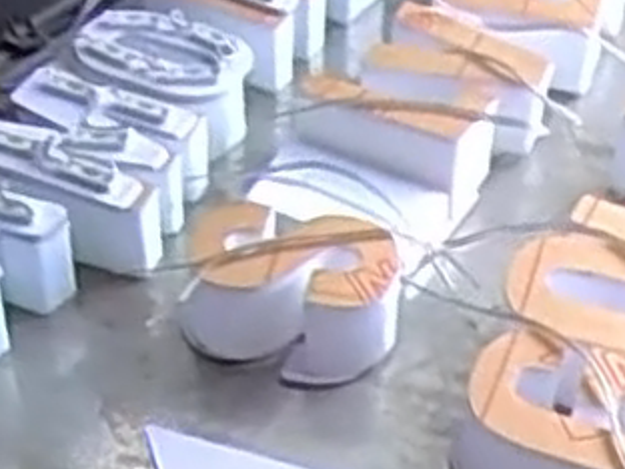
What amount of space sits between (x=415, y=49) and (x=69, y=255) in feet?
0.639

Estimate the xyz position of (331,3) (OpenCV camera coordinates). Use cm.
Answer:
(1.0, -12.3, 73.8)

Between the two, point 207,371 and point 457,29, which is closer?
point 207,371

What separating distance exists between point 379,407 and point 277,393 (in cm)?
4.2

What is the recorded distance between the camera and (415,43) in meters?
0.667

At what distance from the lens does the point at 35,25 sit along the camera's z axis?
28.85 inches

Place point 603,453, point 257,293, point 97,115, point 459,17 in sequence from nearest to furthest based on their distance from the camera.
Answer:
point 603,453
point 257,293
point 97,115
point 459,17

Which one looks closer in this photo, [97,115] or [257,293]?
[257,293]

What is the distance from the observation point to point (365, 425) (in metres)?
0.565

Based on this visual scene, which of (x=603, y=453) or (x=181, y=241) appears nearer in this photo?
(x=603, y=453)

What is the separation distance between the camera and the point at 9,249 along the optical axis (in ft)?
1.880

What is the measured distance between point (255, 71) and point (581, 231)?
0.639 feet

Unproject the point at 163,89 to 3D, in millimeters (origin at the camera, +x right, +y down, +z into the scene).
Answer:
(-68, -66, 636)

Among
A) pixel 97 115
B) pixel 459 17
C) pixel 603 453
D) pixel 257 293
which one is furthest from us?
pixel 459 17

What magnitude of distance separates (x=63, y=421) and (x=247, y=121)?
0.616 ft

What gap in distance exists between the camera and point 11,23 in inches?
28.49

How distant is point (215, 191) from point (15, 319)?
0.383 ft

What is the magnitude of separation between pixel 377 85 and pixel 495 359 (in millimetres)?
168

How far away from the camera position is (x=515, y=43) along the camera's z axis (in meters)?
0.679

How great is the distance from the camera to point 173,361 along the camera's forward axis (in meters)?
0.582

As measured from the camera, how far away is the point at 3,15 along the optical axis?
0.716 metres

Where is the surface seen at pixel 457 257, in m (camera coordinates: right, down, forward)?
(0.062, 0.010, 0.602)

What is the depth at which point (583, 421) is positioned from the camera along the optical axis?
20.03 inches
